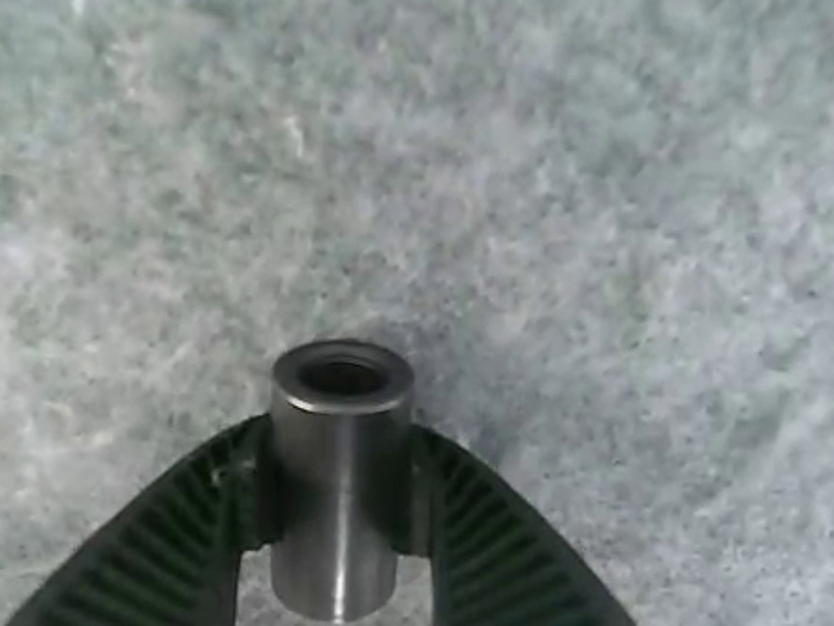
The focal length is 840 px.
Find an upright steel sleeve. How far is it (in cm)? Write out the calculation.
Position in the image: (339, 500)
Edges: (341, 341), (341, 621)
Apparent size = 621 - 341 = 280 px
True size ~ 3.9 cm
Depth = focal length * true size / apparent size = 840 * 3.9 / 280 = 11.7 cm
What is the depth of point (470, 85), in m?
0.110
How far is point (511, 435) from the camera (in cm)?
12.8
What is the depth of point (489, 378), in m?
0.125
